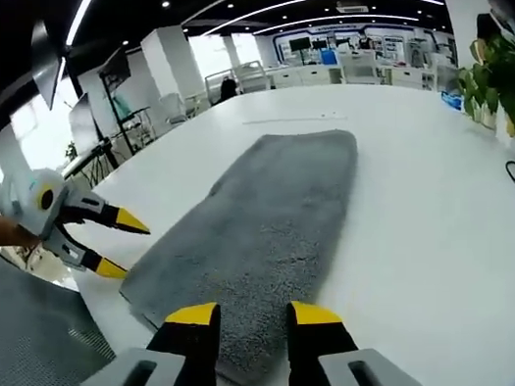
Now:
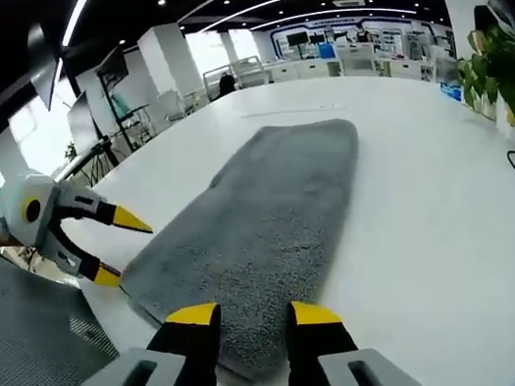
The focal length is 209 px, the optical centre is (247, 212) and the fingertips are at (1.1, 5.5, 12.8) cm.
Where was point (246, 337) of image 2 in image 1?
[240, 345]
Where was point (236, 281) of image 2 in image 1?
[233, 291]
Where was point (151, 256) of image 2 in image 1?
[150, 264]
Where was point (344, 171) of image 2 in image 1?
[343, 183]
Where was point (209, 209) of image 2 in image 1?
[209, 216]
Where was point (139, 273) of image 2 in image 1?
[139, 281]
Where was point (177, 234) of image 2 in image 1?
[176, 243]
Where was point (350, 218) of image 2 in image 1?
[348, 229]
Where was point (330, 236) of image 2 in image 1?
[326, 248]
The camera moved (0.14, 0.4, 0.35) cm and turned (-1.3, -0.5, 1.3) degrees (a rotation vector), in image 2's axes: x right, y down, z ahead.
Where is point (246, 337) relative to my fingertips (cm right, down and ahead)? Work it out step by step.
In image 1: (240, 345)
Lens distortion: too large to triangulate
Depth ≈ 11.6 cm
Right of the camera ≈ 0.0 cm
Down from the camera ≈ 8.0 cm
Offset = (right, down, depth) − fingertips = (0.0, 8.0, 11.6) − (1.1, 5.5, 12.8) = (-1.1, 2.5, -1.2) cm
Between the fingers? no
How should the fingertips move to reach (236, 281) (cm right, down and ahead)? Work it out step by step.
In image 1: (233, 291)
Lens distortion: small
Corrected for the turn = (233, 291) rotated by (1.3, 0.5, -1.3) degrees = (237, 286)
Disparity in y = 286 − 281 = 5 px, too small to triangulate
Depth ≈ 15.3 cm
Right of the camera ≈ -0.8 cm
Down from the camera ≈ 5.3 cm
Offset = (right, down, depth) − fingertips = (-0.8, 5.3, 15.3) − (1.1, 5.5, 12.8) = (-1.9, -0.2, 2.5) cm
Between the fingers? no
